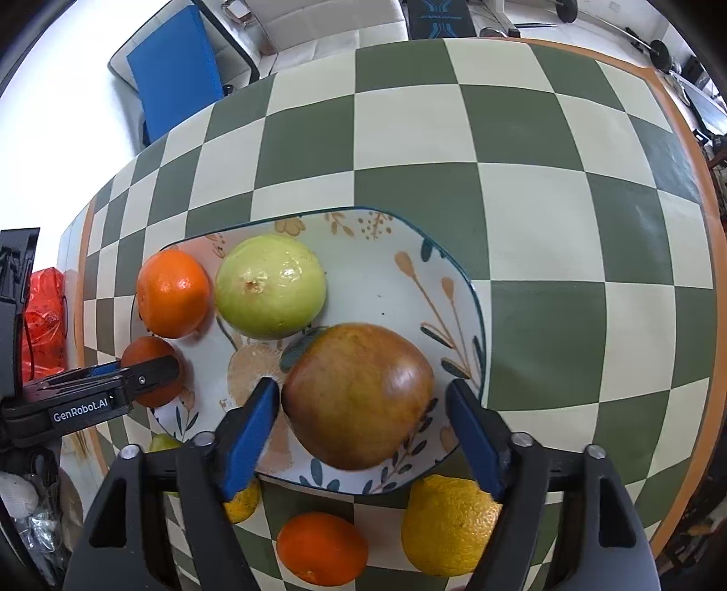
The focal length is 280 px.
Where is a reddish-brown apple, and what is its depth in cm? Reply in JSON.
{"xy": [358, 394], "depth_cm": 9.2}
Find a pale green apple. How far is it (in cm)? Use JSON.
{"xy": [271, 286], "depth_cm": 11.0}
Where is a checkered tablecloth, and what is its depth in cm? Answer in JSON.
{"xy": [545, 182], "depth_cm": 13.3}
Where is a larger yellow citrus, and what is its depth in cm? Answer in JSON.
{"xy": [447, 525], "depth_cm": 9.8}
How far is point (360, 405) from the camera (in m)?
0.092
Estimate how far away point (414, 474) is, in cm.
12.3
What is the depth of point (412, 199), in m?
0.155
